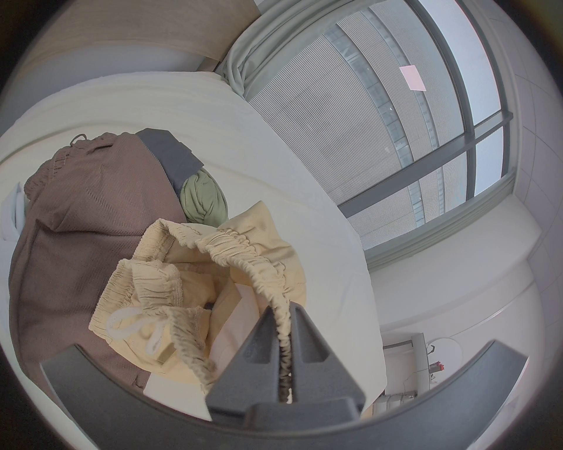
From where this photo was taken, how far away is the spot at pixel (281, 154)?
Looks like 0.785 meters.

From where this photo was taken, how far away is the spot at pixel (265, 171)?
Looks like 0.551 meters.

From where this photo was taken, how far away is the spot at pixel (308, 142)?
Looks like 1.098 meters.

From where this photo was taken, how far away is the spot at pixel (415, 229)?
Looks like 1.407 meters.

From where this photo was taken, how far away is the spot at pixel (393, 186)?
Looks like 1.189 meters.

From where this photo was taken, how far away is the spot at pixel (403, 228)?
Looks like 1.514 meters.

